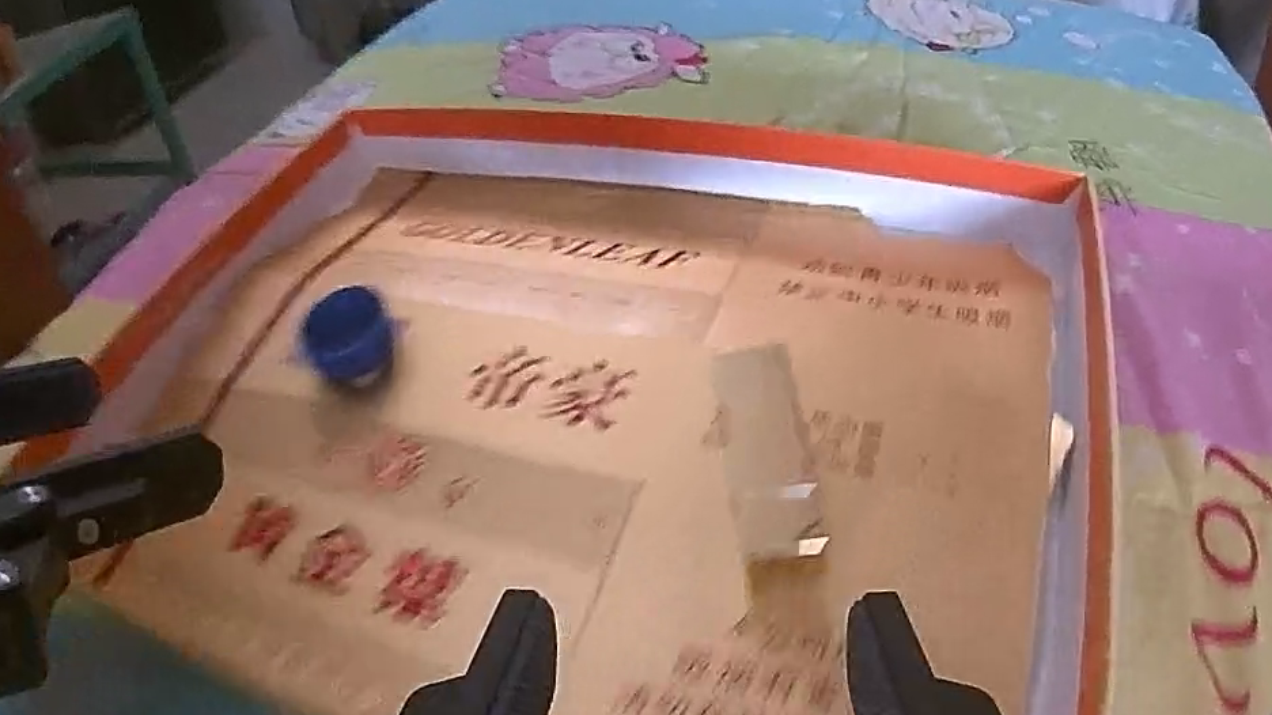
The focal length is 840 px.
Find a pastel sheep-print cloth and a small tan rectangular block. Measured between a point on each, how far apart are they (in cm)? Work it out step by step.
Pastel sheep-print cloth: pixel (1268, 499), depth ~ 20.2 cm
Small tan rectangular block: pixel (775, 472), depth ~ 19.4 cm
Difference in the image plane ~ 14.7 cm
Depth difference = 20.2 - 19.4 = 0.8 cm
Total distance = sqrt(difference in the image plane**2 + depth difference**2) = sqrt(14.7**2 + 0.8**2) = 14.7 cm
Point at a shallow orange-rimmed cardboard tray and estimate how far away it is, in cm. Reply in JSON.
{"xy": [1091, 417], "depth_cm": 19.7}
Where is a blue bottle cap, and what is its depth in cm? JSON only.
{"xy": [347, 336], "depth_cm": 24.5}
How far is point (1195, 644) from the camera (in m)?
0.17
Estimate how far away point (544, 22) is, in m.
0.47
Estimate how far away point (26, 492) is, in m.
0.11
